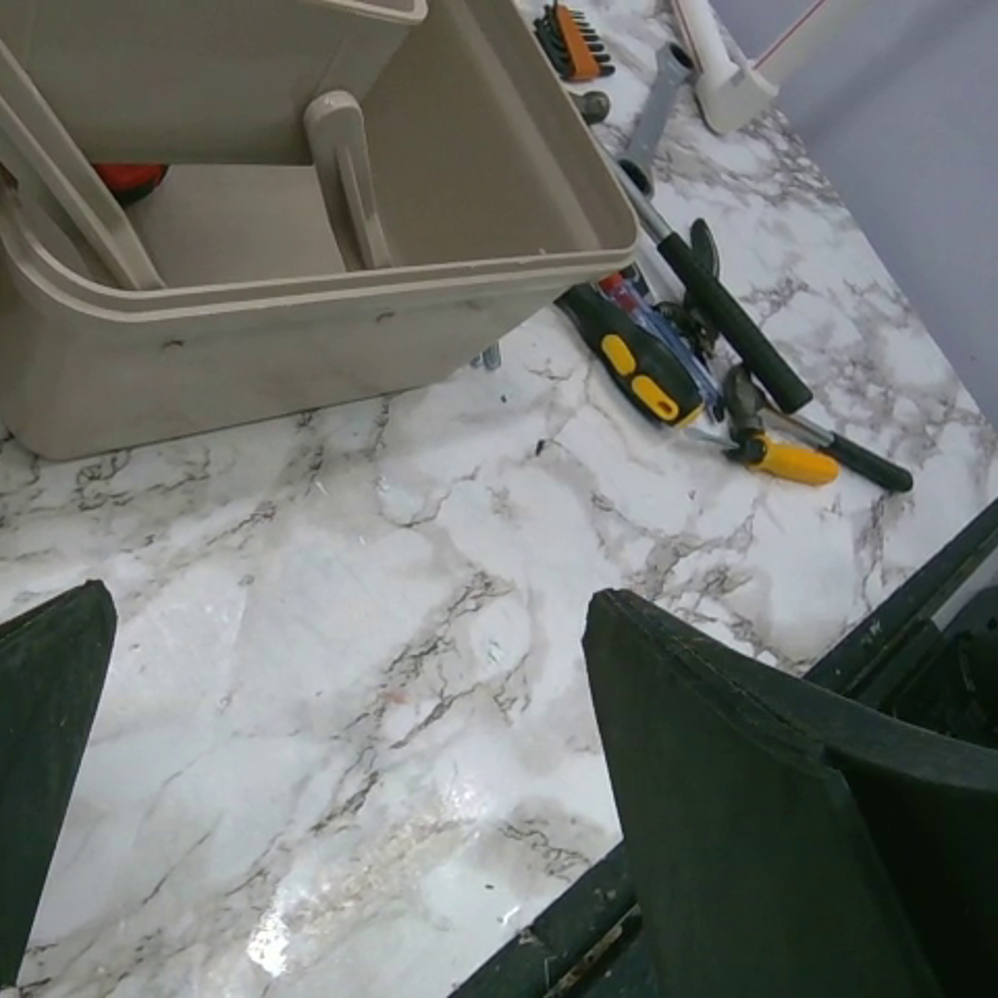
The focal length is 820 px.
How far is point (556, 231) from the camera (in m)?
0.306
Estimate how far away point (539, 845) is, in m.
0.298
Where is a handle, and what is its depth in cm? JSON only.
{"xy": [705, 290], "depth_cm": 47.5}
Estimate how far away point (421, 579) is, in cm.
31.9
